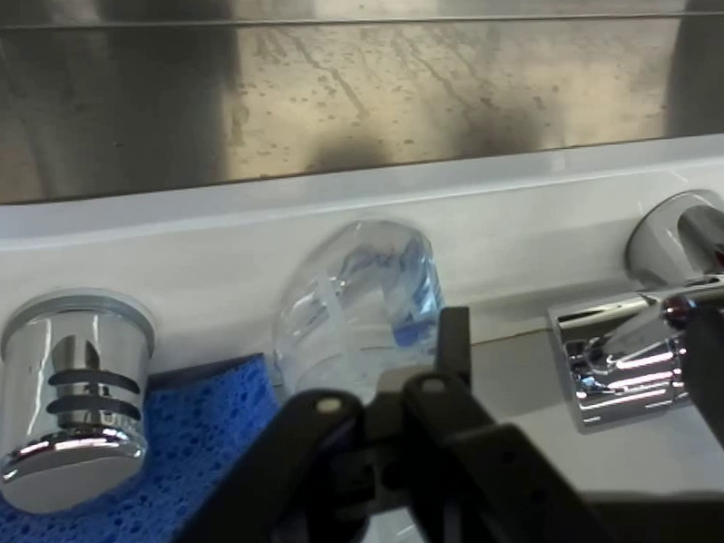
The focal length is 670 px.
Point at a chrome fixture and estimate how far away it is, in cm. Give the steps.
Position in the image: (80, 334)
Edge pixels: (65, 508), (82, 290)
Span in pixels = √((82 - 65)² + (508 - 290)²) = 219 px
Physical span ≈ 6.7 cm
Distance = focal length × physical span / span in pixels = 670 × 6.7 / 219 = 20.5 cm
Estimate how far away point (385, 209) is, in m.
0.242
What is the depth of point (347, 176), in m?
0.243
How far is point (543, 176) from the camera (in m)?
0.262
